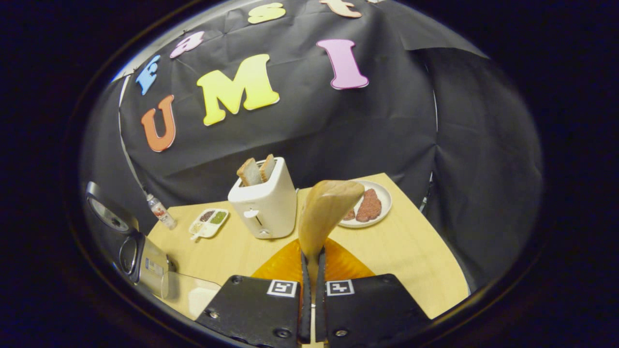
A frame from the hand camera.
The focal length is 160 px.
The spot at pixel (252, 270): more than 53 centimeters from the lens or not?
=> No.
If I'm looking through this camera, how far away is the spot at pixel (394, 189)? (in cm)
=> 44.4 centimeters.
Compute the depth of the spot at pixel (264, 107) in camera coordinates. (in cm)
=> 55.1 centimeters.
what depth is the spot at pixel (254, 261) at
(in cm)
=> 30.9 centimeters.
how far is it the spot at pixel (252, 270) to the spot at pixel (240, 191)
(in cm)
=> 21.7 centimeters.
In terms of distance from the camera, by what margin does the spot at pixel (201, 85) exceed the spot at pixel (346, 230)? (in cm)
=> 11.0 centimeters.
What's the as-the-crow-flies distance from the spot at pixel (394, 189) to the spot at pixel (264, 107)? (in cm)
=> 58.8 centimeters.
